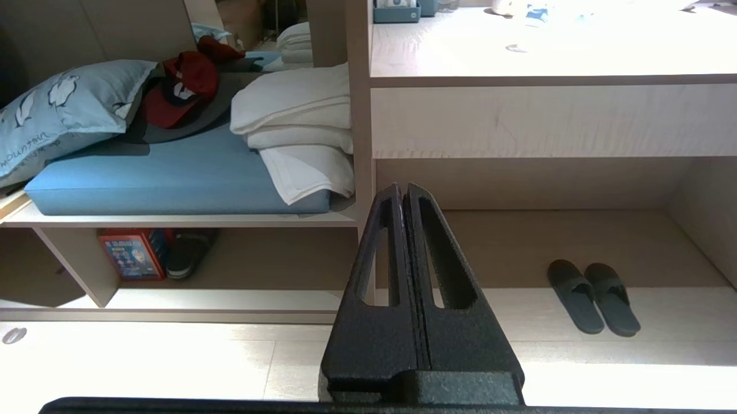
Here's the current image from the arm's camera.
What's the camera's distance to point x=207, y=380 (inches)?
40.4
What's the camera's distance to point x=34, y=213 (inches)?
36.5
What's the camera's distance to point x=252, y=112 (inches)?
33.6
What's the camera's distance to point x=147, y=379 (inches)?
40.8
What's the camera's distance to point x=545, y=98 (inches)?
26.1
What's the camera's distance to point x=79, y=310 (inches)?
45.0
